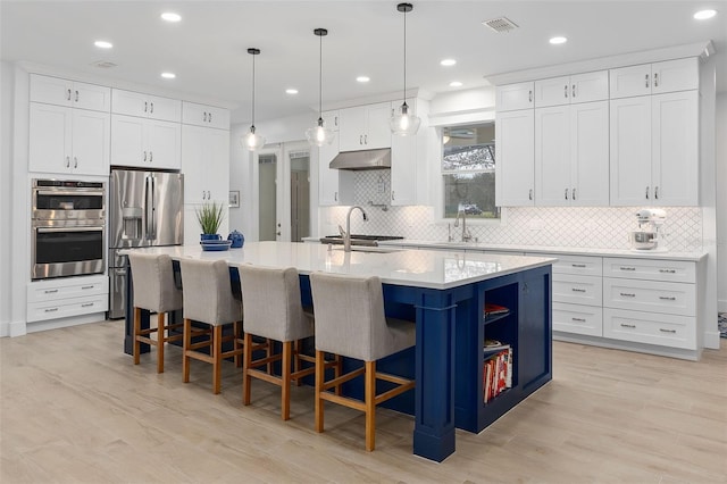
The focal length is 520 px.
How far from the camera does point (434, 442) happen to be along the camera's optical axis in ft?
8.41

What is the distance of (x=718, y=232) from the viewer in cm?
639

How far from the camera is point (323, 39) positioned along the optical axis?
14.8 ft

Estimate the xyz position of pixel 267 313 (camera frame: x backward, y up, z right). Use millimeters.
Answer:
(-3146, -431, -582)

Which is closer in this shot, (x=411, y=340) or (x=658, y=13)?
(x=411, y=340)

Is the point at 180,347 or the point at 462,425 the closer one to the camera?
the point at 462,425

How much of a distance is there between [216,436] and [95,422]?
0.79m

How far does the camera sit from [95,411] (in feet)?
10.5

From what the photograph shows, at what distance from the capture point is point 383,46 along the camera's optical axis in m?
4.68

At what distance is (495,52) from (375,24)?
4.48 feet

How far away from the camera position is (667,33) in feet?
14.1

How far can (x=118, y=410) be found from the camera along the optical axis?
3215 mm

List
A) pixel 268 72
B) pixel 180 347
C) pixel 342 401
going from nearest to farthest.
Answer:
pixel 342 401, pixel 180 347, pixel 268 72

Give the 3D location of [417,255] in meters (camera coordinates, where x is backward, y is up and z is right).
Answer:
(-4.04, -0.10, 0.42)

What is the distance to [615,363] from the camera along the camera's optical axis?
4.34 metres

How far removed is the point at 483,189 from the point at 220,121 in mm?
3644

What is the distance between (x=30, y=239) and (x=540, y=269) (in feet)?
16.3

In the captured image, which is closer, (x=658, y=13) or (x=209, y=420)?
(x=209, y=420)

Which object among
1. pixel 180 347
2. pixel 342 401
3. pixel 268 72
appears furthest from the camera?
pixel 268 72

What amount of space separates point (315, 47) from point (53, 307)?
3.83 metres

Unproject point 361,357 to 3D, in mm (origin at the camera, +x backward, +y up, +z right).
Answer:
(-2695, -599, -9)

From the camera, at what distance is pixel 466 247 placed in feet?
18.7

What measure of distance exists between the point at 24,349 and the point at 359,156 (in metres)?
4.20
